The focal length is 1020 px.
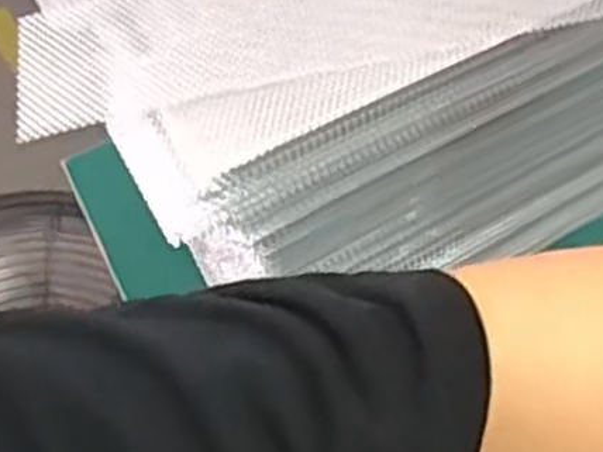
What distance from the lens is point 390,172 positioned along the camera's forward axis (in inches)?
19.38

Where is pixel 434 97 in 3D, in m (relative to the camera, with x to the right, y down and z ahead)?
(0.063, -0.060, 0.466)

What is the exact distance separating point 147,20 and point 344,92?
122 mm

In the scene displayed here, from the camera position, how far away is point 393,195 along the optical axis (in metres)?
0.51

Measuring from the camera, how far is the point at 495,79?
1.557 ft

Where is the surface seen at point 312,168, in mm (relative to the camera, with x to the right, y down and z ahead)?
(6, -27, 466)

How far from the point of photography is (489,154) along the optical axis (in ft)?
1.71

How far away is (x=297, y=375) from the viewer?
27.0 cm

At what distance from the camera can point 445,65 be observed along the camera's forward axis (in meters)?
0.47

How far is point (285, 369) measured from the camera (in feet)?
0.89

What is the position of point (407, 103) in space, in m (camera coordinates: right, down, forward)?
(0.050, -0.056, 0.462)

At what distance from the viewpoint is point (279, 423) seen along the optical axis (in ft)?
0.86

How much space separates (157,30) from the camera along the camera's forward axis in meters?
0.51
